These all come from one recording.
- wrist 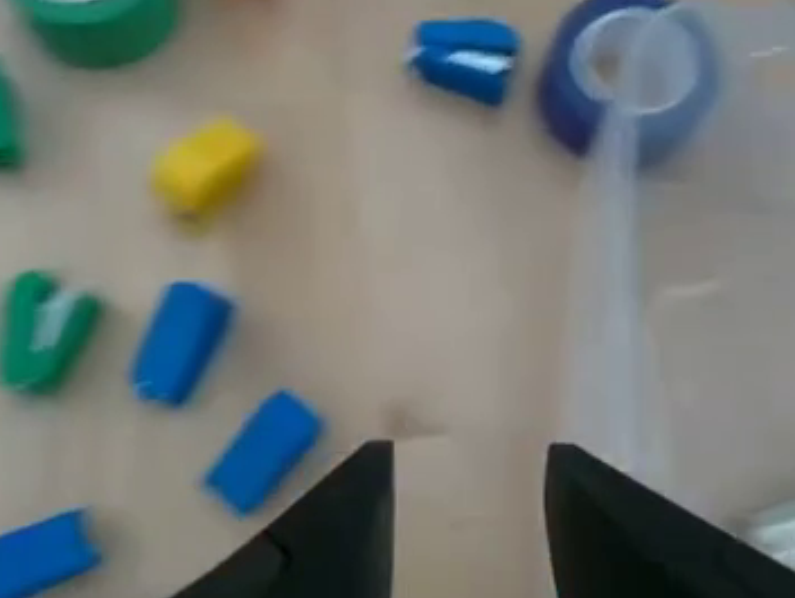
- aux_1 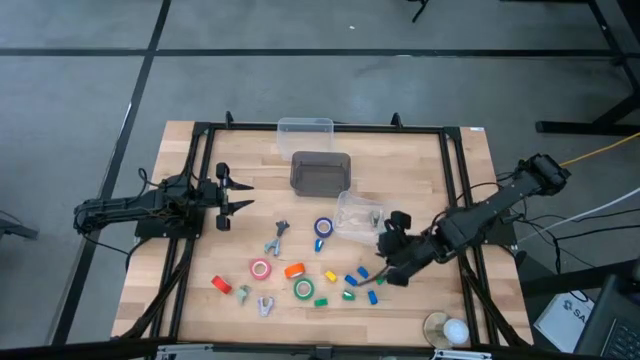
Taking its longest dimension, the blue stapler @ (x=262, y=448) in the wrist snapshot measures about 38 mm.
